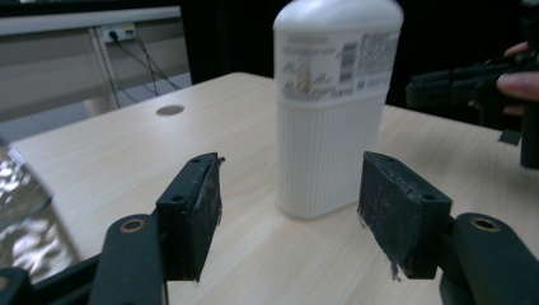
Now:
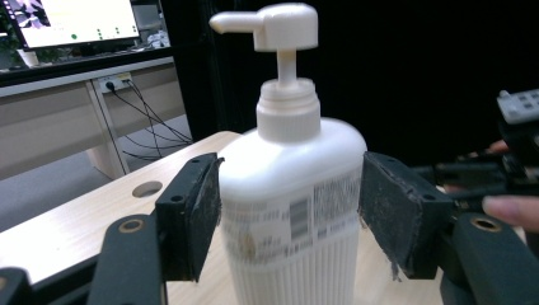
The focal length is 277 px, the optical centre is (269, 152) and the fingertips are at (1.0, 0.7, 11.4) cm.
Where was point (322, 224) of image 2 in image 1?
[362, 75]
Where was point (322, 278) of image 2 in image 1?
[355, 130]
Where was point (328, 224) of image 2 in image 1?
[367, 77]
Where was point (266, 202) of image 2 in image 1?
[327, 36]
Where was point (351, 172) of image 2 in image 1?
[390, 31]
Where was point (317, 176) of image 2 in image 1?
[365, 23]
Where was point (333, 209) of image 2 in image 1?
[372, 63]
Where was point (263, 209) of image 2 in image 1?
[324, 42]
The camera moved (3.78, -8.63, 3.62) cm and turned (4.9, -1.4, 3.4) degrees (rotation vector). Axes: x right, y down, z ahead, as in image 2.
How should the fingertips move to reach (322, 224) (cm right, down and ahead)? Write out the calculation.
Same point in image 1: (362, 75)
Lens distortion: small
With the camera's turn undone = (362, 75) rotated by (-4.9, 1.4, -3.4) degrees = (364, 94)
Shift in y = 94 − 224 = -130 px
Pixels from centre = 94 − 152 = -58 px
Depth = (focal length × move down − pixels from centre × move ahead) ÷ shift = (277 × (-8.63) − (-58) × 3.62) ÷ (-130) = (-2390.51 − (-209.96)) ÷ (-130) = -2180.55 ÷ (-130) = 16.8 cm
Right of the camera = (x − centre x) × depth ÷ focal length = (322 − 269) × 16.8 ÷ 277 = 3.2 cm
Down from the camera = (y − centre y) × depth ÷ focal length = (224 − 152) × 16.8 ÷ 277 = 4.4 cm
From the fingertips = (right, down, depth) − fingertips = (3.2, 4.4, 16.8) − (1.0, 0.7, 11.4) = (2.2, 3.7, 5.4) cm
Between the fingers? no
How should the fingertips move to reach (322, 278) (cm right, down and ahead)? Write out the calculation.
Same point in image 1: (355, 130)
Lens distortion: small
With the camera's turn undone = (355, 130) rotated by (-4.9, 1.4, -3.4) degrees = (361, 148)
Shift in y = 148 − 278 = -130 px
Pixels from centre = 148 − 152 = -4 px
Depth = (focal length × move down − pixels from centre × move ahead) ÷ shift = (277 × (-8.63) − (-4) × 3.62) ÷ (-130) = (-2390.51 − (-14.48)) ÷ (-130) = -2376.03 ÷ (-130) = 18.3 cm
Right of the camera = (x − centre x) × depth ÷ focal length = (322 − 269) × 18.3 ÷ 277 = 3.5 cm
Down from the camera = (y − centre y) × depth ÷ focal length = (278 − 152) × 18.3 ÷ 277 = 8.3 cm
From the fingertips = (right, down, depth) − fingertips = (3.5, 8.3, 18.3) − (1.0, 0.7, 11.4) = (2.5, 7.6, 6.9) cm
Between the fingers? no
